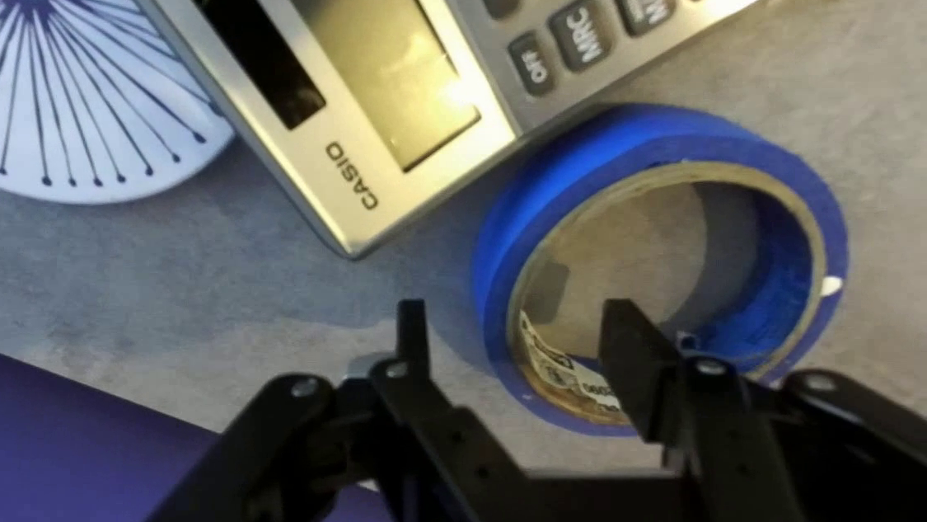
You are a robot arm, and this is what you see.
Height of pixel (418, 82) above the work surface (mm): 19
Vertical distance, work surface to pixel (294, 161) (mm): 24
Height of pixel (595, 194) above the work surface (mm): 25
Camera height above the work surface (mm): 149
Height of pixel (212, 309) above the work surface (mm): 0
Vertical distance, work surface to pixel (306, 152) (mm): 23
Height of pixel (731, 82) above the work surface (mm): 0
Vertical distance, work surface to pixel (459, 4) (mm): 18
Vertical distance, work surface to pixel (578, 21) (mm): 17
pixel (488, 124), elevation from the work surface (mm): 18
